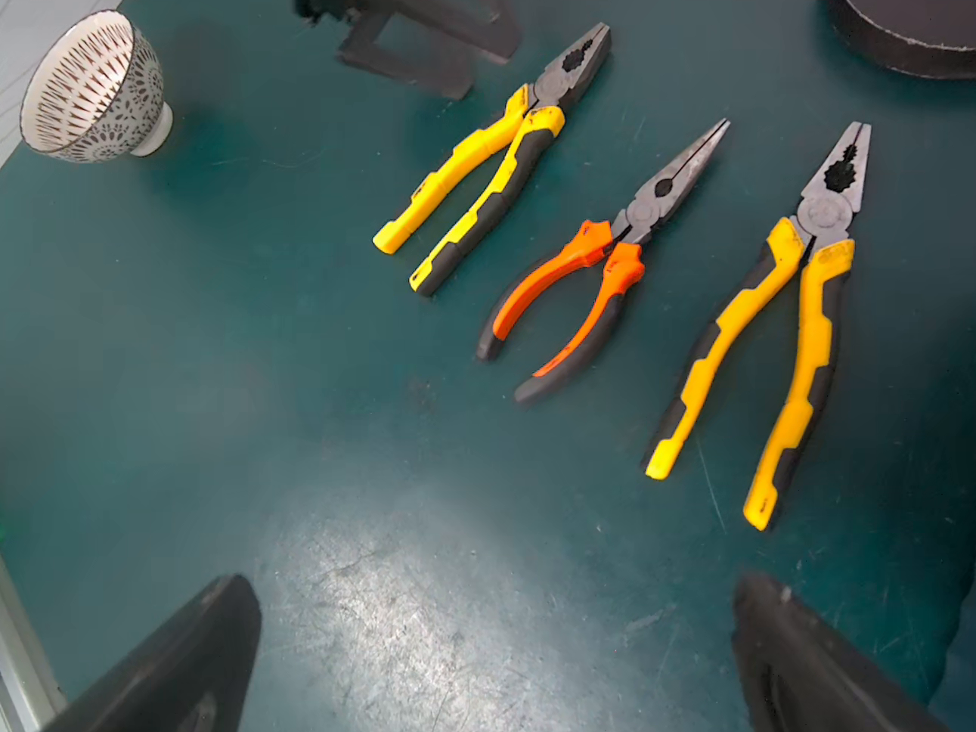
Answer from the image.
- Should you shift left or right to be lined up with the orange pliers near (664, 190)?
- That's right.
- Sideways, where's the blunt yellow pliers near (810, 234) compared to the fingertips? No need to be exact.
- I'd say 14 cm to the right.
- Which direction, left or right, aligns the end effector with the patterned bowl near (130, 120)?
- Left, that's it.
